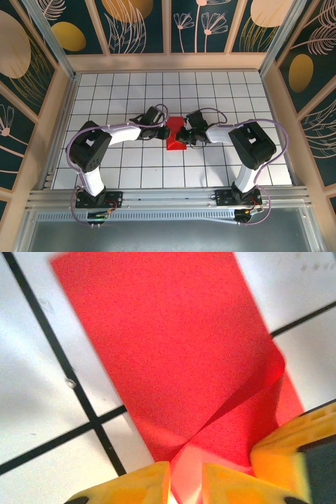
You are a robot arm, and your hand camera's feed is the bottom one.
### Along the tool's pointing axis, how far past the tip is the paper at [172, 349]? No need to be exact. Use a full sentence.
In the pointing direction, the distance still to close between the jaws and the paper at [172, 349] is 5 centimeters.

